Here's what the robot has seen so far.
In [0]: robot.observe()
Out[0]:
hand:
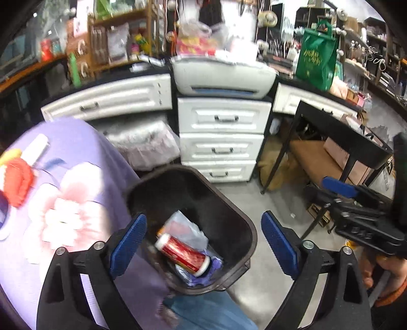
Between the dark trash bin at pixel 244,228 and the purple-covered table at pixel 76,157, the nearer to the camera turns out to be the purple-covered table.
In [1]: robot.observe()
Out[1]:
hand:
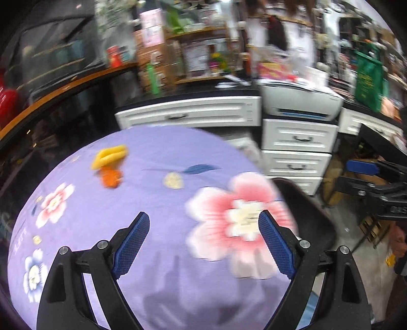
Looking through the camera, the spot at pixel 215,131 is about 86.5 cm away.
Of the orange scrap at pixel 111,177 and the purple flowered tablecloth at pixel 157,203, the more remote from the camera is the orange scrap.
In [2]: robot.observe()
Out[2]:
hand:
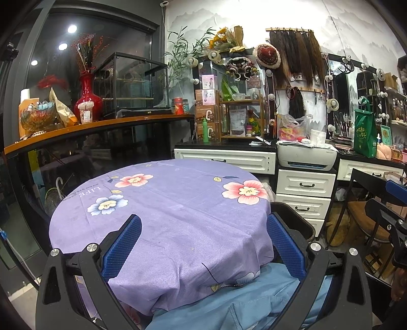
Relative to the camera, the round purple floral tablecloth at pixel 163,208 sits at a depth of 39.2 cm.
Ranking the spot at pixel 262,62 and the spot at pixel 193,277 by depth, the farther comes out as the spot at pixel 262,62.
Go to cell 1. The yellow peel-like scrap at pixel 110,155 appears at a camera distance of 28.6 cm.
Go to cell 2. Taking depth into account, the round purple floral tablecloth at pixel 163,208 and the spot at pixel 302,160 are 84.7 cm apart.
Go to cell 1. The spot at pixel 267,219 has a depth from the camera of 9.6 cm.
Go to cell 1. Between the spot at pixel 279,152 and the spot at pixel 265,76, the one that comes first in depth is the spot at pixel 265,76.
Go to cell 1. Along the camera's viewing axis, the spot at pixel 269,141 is 72.7 cm out.
